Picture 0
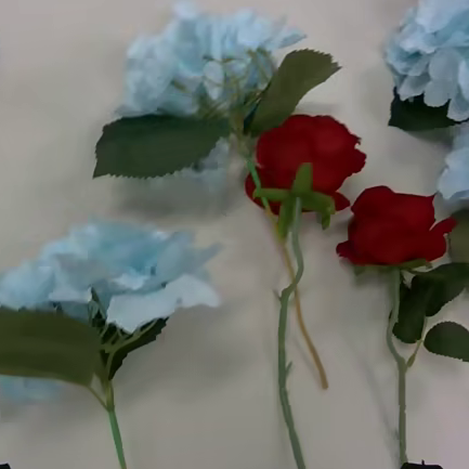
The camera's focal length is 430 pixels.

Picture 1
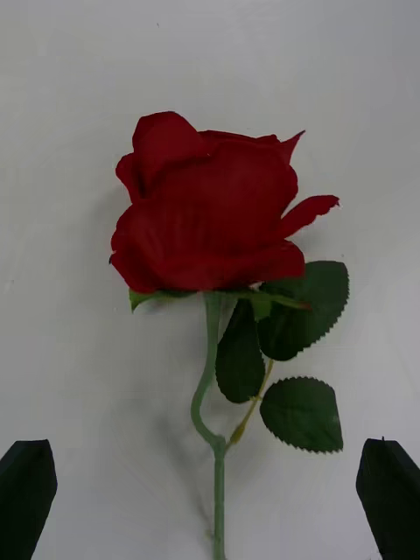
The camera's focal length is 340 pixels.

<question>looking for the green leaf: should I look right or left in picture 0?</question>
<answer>Left.</answer>
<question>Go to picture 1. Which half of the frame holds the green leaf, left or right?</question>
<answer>Right.</answer>
